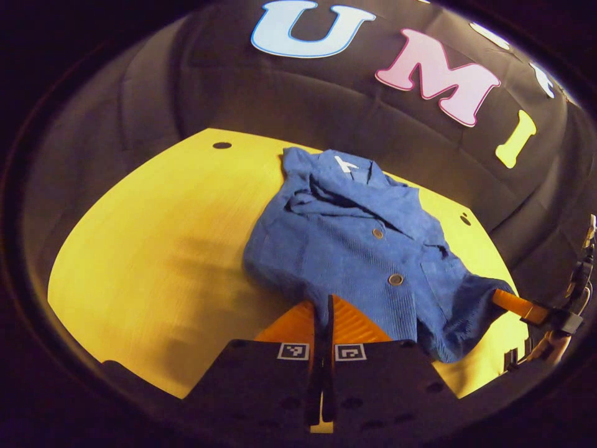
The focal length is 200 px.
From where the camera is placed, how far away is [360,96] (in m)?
0.412

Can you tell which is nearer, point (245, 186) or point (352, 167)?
point (245, 186)

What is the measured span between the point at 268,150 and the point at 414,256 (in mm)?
473

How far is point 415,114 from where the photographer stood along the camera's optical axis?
409mm

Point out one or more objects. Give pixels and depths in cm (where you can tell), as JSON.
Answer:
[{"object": "collar", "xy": [336, 178]}, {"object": "yellow wooden table", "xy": [155, 249], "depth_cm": 23.4}, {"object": "blue corduroy garment", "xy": [354, 249], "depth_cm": 29.6}]

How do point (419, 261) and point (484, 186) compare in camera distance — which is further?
point (484, 186)

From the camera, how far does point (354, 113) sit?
0.458 m

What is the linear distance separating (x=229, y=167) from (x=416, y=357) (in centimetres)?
47.9

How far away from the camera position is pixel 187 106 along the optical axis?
1.639ft

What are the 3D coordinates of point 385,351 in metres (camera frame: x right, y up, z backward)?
(0.038, -0.068, -0.068)

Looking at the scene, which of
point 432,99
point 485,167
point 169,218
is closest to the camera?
point 169,218

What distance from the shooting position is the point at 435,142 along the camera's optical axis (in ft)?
1.496

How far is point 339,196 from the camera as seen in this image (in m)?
0.366

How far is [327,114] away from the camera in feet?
1.578

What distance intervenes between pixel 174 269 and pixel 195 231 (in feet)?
0.253

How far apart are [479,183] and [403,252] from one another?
57.9 centimetres

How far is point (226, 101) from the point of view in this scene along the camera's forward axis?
1.598 ft

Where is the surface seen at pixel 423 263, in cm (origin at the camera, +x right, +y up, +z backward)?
(22.4, -8.1, -30.2)
